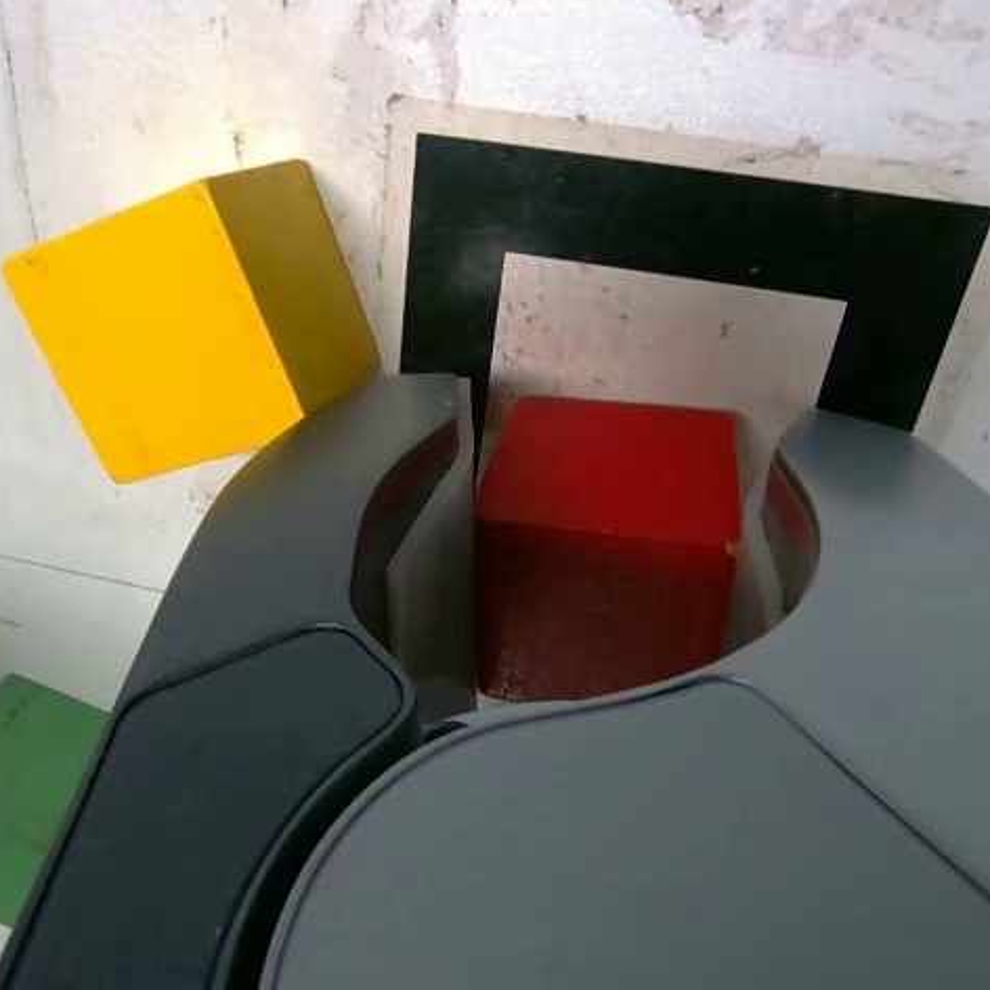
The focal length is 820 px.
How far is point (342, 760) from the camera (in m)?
0.065
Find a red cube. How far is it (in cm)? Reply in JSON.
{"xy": [626, 548], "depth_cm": 11.4}
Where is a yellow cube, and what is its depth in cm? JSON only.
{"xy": [196, 319], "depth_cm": 12.4}
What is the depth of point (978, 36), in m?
0.123
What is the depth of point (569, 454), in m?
0.133
